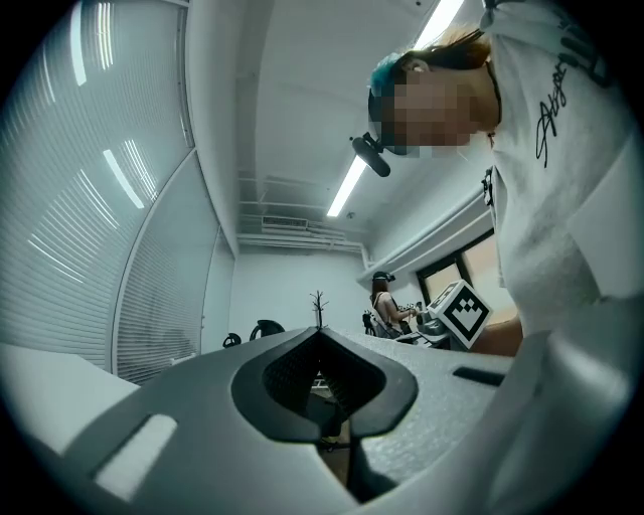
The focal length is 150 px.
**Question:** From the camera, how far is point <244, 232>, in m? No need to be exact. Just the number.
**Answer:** 2.9

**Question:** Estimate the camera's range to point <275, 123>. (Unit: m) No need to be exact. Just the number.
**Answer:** 1.6

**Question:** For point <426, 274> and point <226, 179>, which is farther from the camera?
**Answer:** point <426, 274>

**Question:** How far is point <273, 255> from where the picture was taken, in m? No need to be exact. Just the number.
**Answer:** 3.2

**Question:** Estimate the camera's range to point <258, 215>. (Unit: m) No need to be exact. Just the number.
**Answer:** 3.0

